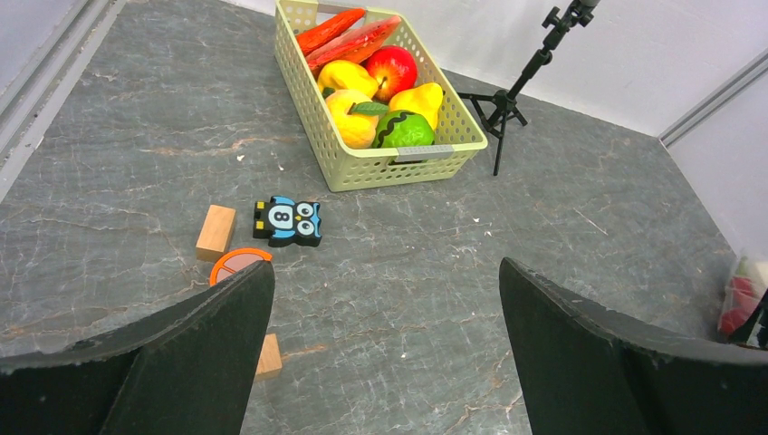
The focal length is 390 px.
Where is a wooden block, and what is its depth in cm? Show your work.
Pixel: (216, 230)
Edge pixels: (207, 260), (224, 207)
Size in the image = √((224 - 207)² + (260 - 207)²) = 56 px
Physical size ≈ 5.3 cm
Distance from the camera = focal length × physical size / size in the image = 390 × 5.3 / 56 = 36.9 cm
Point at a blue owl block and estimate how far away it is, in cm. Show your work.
Pixel: (286, 219)
Edge pixels: (254, 221), (320, 221)
Size in the image = 320 - 254 = 66 px
Physical size ≈ 6.7 cm
Distance from the camera = focal length × physical size / size in the image = 390 × 6.7 / 66 = 39.6 cm
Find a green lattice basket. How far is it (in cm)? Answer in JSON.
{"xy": [356, 168], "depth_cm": 44.0}
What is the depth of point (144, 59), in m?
0.487
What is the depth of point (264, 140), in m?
0.484
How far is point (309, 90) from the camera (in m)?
0.462
